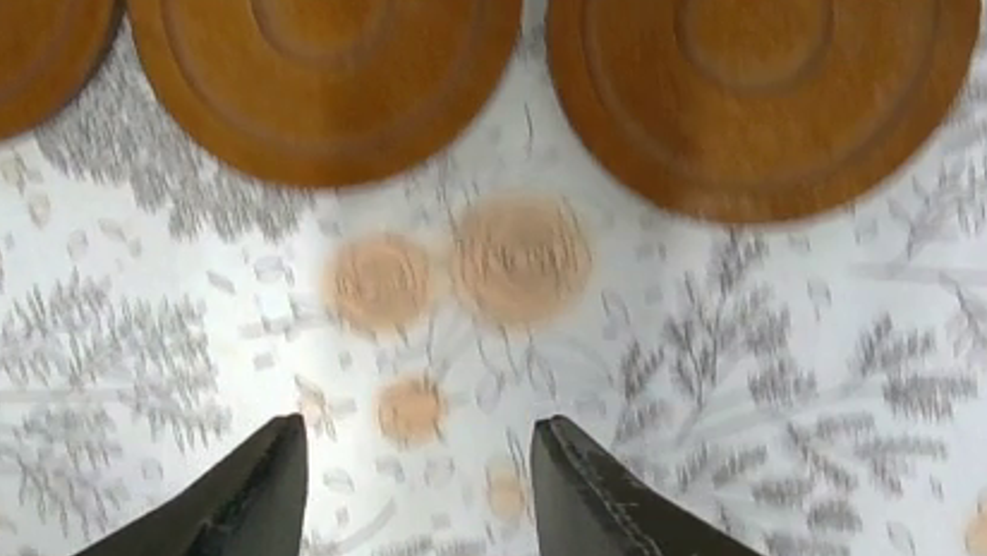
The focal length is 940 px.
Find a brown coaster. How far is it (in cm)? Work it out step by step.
Location: (763, 8)
Opposite edges: (549, 11), (978, 11)
Apparent size = 978 - 549 = 429 px
Actual size ≈ 10.8 cm
Distance from the camera = focal length · actual size / apparent size = 940 · 10.8 / 429 = 23.7 cm
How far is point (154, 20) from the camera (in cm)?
25.9
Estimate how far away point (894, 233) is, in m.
0.257
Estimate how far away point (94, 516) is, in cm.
29.6
